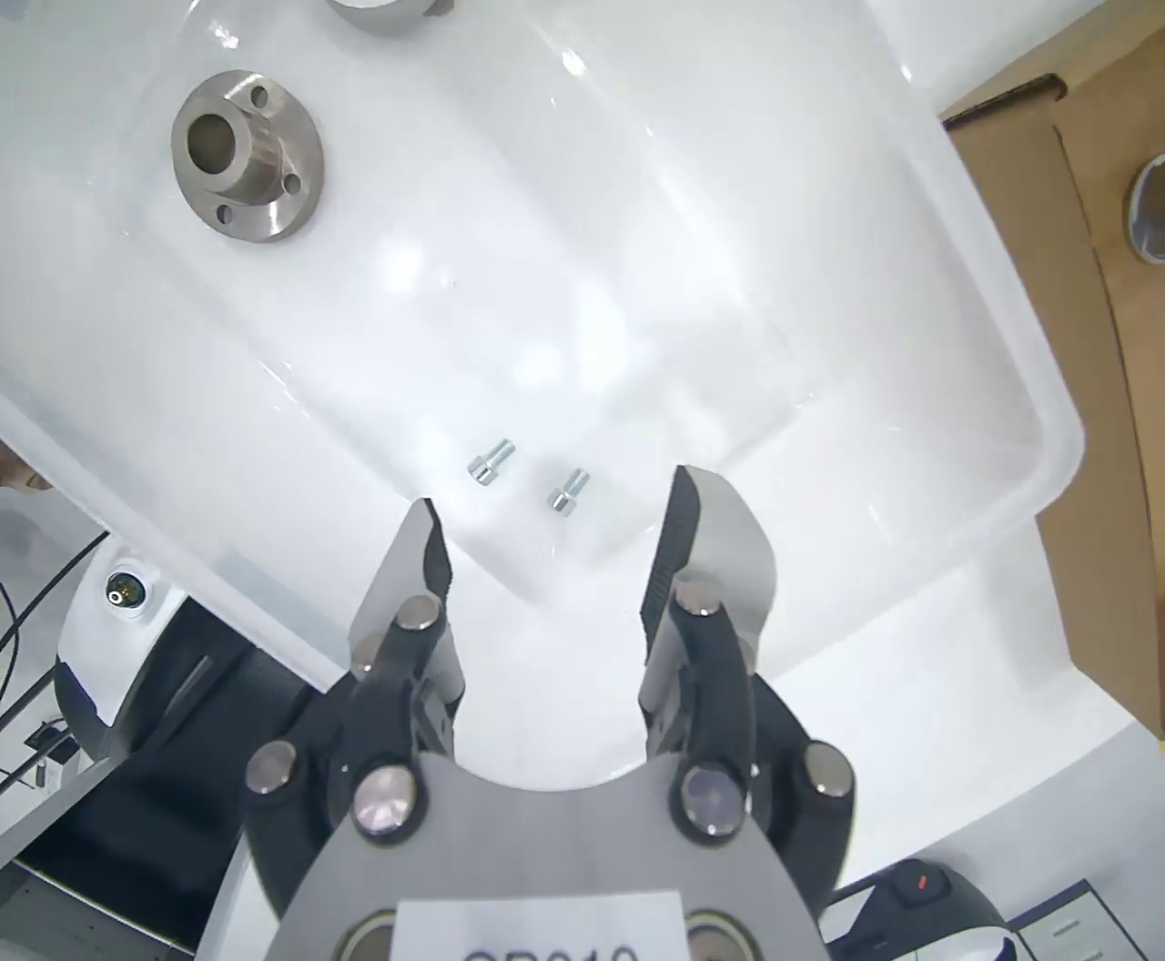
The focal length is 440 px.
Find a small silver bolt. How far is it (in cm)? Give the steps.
Location: (483, 469)
Edges: (474, 479), (511, 442)
Size in the image = sqrt((511 - 474)^2 + (479 - 442)^2) = 52 px
Real size: about 2.6 cm
Distance = focal length * real size / size in the image = 440 * 2.6 / 52 = 22.0 cm
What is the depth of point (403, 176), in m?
0.165
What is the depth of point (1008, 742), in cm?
27.4
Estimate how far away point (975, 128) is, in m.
0.115
